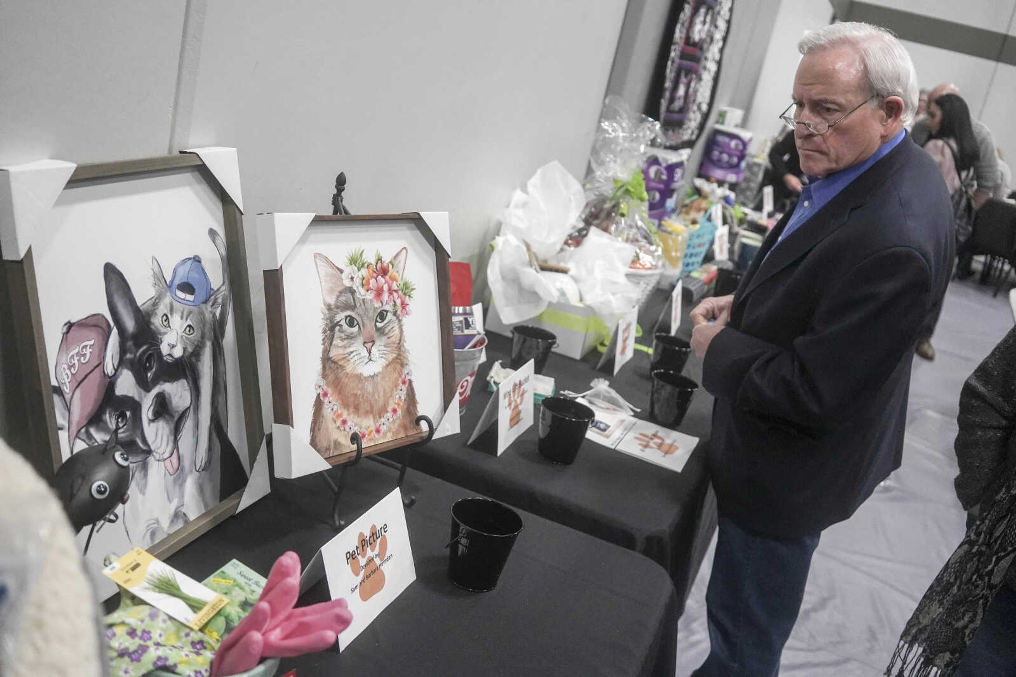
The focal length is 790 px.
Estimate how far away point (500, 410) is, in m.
1.37
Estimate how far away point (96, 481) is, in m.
0.58
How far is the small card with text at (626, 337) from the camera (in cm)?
189.6
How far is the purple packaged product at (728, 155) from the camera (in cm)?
433.6
